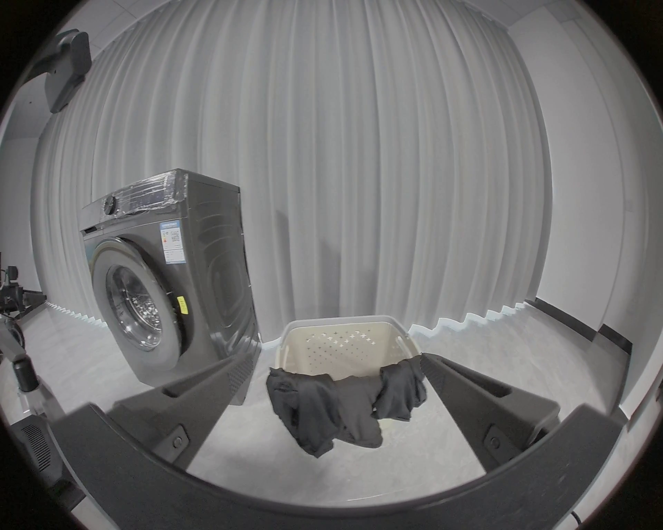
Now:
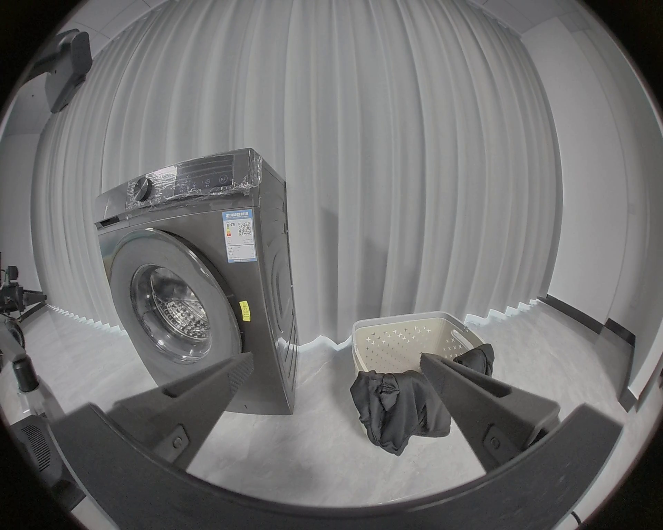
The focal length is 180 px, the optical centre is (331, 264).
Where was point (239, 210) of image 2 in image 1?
[170, 221]
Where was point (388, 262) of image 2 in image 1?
[343, 263]
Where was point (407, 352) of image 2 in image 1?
[353, 355]
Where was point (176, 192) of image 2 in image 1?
[131, 207]
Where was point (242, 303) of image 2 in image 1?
[180, 298]
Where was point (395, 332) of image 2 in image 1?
[335, 333]
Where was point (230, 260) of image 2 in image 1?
[167, 262]
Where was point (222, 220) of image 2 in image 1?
[160, 229]
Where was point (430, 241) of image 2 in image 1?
[388, 241]
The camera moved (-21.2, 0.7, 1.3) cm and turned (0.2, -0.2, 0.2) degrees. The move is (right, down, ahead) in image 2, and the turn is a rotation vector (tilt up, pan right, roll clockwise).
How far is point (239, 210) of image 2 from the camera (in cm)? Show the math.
Match in image 1: (170, 221)
Lens distortion: too large to triangulate
Depth by eye ≈ 34.1 cm
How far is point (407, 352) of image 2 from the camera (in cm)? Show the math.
Match in image 1: (353, 355)
Lens distortion: too large to triangulate
Depth by eye ≈ 64.0 cm
